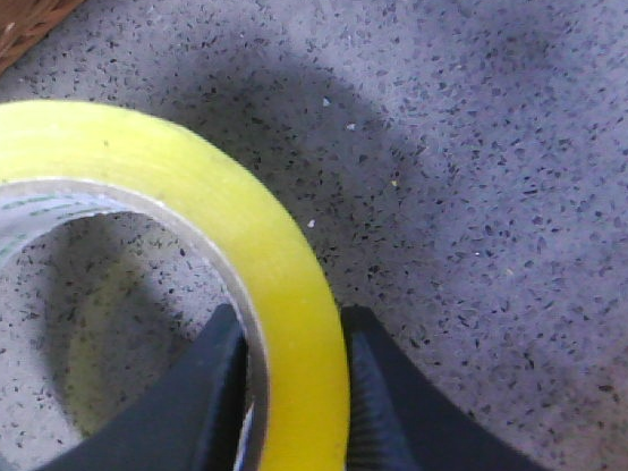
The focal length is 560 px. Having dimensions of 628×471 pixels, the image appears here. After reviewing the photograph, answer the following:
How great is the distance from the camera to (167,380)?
0.273ft

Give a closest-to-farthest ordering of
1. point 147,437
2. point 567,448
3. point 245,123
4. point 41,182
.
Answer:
1. point 147,437
2. point 41,182
3. point 567,448
4. point 245,123

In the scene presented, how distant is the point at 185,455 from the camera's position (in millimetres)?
63

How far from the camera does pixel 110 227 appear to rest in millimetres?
157

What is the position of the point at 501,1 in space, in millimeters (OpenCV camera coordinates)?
(56, -70, 166)

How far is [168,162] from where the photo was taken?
9.0 cm

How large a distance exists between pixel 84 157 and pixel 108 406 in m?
0.09

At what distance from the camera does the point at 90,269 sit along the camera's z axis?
156 mm

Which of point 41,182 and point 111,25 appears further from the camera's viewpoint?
point 111,25

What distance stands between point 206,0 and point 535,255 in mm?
123

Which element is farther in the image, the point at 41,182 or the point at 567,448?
the point at 567,448

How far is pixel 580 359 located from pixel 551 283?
20 millimetres

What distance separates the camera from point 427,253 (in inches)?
6.29

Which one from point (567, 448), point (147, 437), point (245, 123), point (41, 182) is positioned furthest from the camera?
point (245, 123)

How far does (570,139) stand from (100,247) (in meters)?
0.14

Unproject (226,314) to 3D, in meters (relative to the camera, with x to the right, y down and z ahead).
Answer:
(-0.017, 0.015, 0.105)

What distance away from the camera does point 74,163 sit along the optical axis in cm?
8.7

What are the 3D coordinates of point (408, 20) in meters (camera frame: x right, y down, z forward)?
(0.029, -0.065, 0.167)

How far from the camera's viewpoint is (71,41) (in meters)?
0.17

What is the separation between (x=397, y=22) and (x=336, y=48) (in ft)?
0.07

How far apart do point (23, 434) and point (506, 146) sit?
0.16 metres

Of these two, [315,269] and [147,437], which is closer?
[147,437]

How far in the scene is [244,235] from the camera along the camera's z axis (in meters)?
0.09
